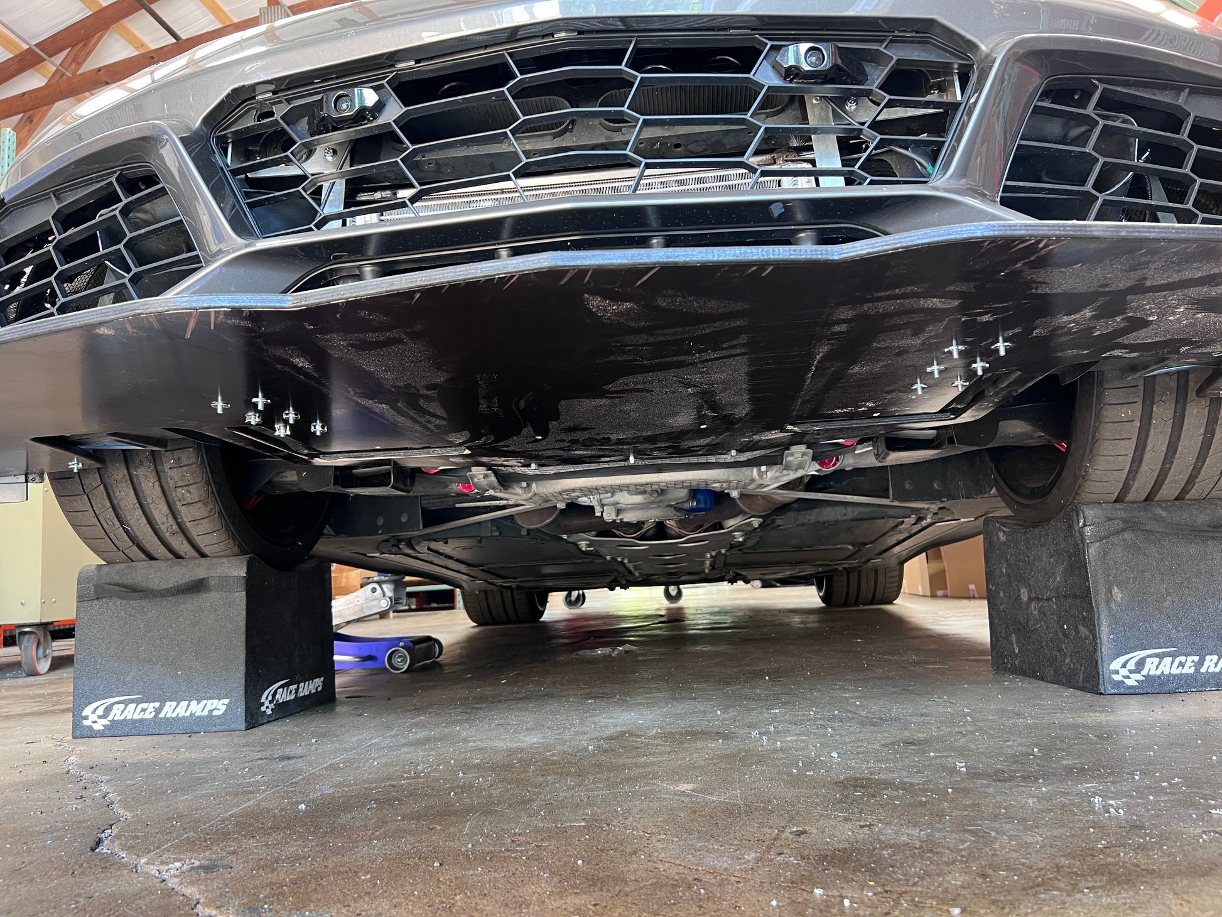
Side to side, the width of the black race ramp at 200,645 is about 0.29 m.
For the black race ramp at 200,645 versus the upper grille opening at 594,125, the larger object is the upper grille opening.
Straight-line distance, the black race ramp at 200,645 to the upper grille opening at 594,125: 1.07 m.
